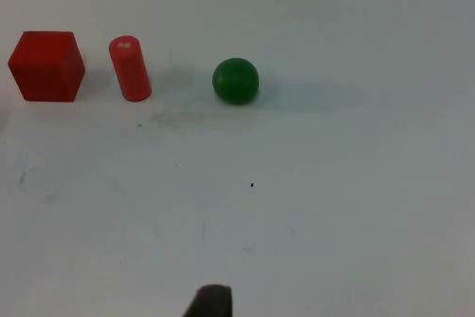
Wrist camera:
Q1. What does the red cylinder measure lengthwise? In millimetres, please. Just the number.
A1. 66

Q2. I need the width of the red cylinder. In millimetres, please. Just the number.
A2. 28

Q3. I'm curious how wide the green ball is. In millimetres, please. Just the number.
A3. 44

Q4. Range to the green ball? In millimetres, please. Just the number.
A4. 540

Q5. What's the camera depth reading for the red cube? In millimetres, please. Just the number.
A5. 541

